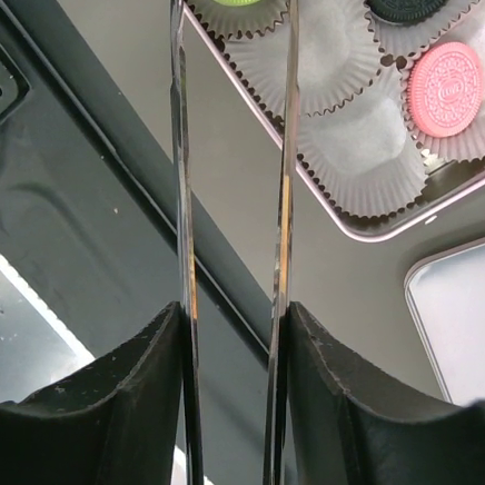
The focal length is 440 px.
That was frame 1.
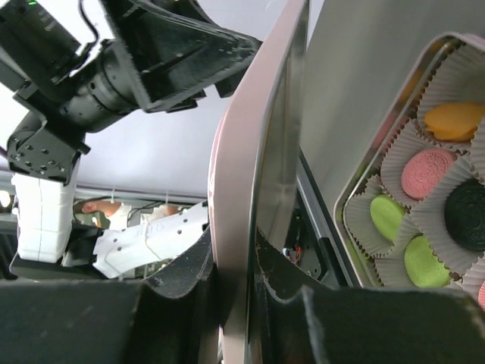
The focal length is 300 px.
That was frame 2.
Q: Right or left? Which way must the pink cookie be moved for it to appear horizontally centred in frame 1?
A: left
